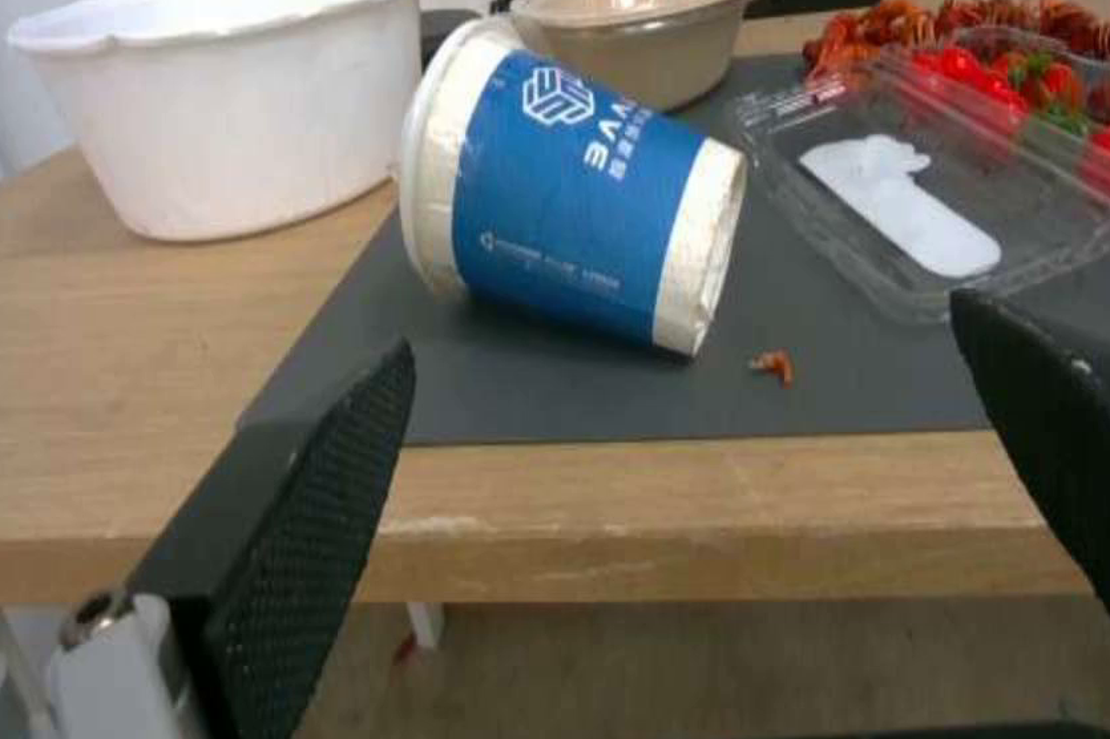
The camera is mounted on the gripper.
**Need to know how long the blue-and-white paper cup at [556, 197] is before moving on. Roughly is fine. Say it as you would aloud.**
one hundred thirty-one millimetres

